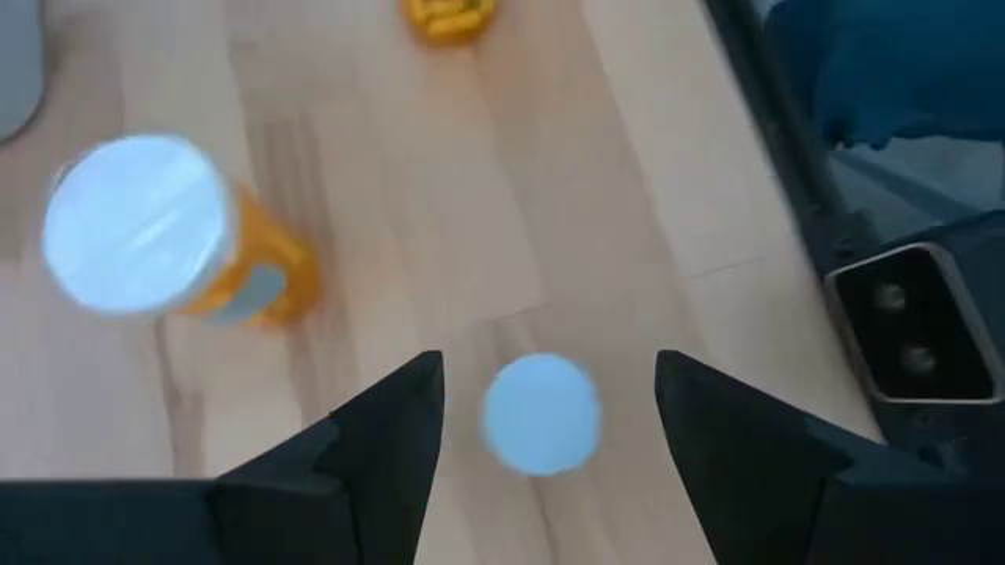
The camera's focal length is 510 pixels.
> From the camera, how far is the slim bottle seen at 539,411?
About 11.2 centimeters from the camera.
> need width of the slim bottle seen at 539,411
2.7 centimeters
